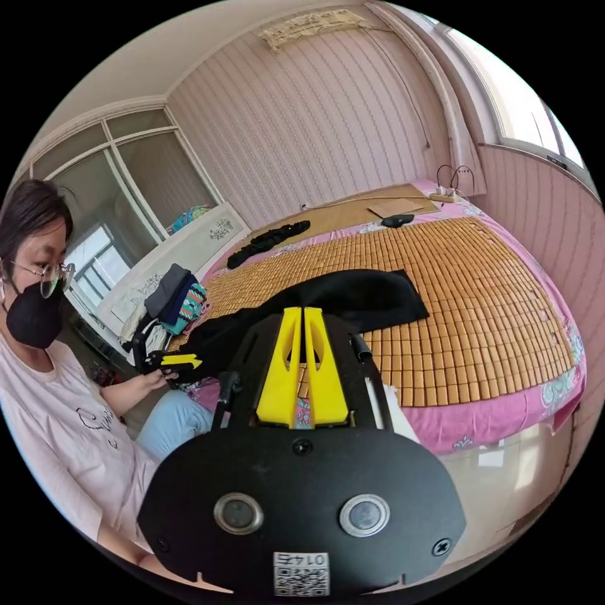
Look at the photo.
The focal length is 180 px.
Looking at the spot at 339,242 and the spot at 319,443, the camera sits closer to the spot at 319,443.
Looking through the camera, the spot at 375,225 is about 98cm away.
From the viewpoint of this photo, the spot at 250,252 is 150cm away.
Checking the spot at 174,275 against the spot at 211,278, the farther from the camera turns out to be the spot at 211,278.
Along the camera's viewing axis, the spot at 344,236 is 103cm out.
